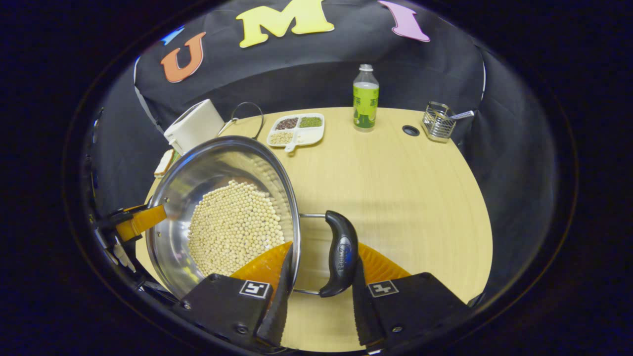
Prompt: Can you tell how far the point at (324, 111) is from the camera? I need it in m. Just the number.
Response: 0.500

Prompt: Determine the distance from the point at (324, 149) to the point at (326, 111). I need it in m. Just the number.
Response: 0.219

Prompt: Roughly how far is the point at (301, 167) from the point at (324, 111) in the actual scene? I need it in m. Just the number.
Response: 0.282

